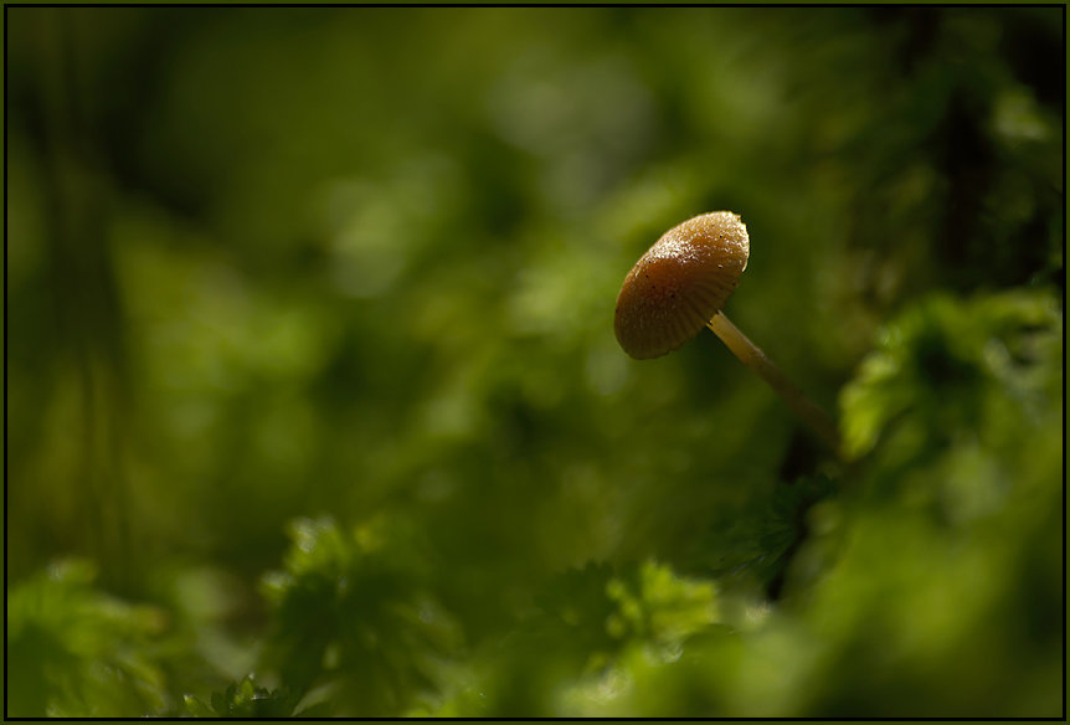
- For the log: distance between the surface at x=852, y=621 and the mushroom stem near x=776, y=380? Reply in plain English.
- They're about 2.1 cm apart.
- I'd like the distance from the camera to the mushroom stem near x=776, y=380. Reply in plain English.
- It's roughly 7.3 cm from the lens.
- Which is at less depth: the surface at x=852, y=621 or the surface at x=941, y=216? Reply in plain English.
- It's the surface at x=852, y=621.
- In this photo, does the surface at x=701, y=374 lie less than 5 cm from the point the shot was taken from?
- nope
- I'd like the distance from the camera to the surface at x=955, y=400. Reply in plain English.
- Maybe 6.9 cm.
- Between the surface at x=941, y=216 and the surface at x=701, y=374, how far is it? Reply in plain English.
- Close to 2.0 cm.
